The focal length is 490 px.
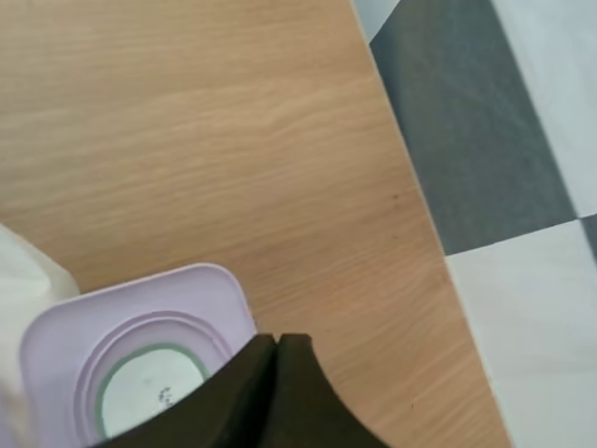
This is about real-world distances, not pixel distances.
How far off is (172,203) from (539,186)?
0.187 meters

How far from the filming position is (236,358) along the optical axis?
0.103m

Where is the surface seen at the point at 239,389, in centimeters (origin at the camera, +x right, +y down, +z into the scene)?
(-1.0, 2.9, 8.6)

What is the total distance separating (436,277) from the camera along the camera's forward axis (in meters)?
0.291

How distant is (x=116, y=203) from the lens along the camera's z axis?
0.222 metres

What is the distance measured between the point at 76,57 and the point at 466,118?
7.95 inches

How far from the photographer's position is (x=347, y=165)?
28.0 centimetres

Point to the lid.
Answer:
(145, 341)

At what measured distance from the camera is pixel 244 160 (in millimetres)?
253

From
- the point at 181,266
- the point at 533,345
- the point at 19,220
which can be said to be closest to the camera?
the point at 19,220

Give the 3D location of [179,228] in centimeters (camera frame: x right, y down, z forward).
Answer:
(-5.5, 0.2, 23.1)

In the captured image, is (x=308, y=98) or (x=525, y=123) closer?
(x=525, y=123)

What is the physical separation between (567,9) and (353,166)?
0.435 ft

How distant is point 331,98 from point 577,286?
0.170 metres

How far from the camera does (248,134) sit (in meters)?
0.257

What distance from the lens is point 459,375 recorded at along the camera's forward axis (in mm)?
283

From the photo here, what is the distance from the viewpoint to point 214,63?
258 millimetres

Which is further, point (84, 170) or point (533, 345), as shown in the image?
point (533, 345)
